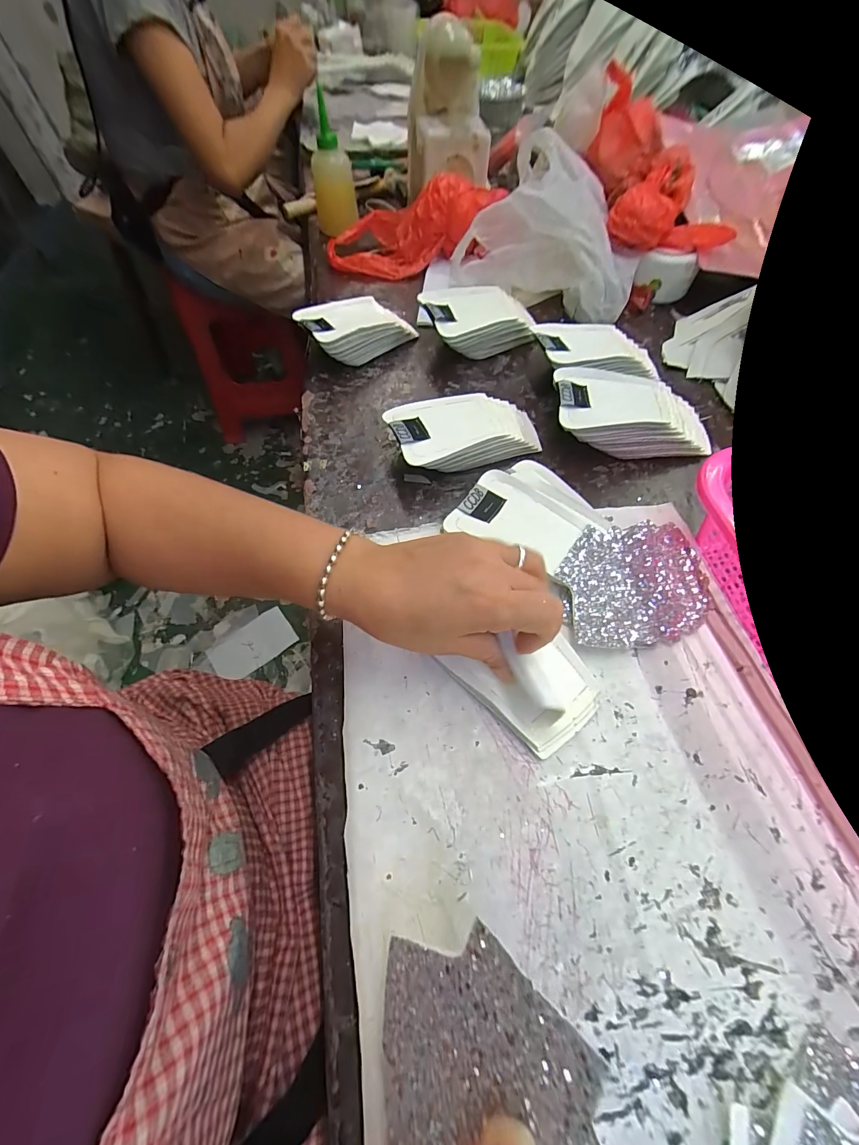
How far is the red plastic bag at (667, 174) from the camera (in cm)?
54.6
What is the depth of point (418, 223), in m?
0.556
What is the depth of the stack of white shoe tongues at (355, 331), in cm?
51.5
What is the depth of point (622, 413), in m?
0.400
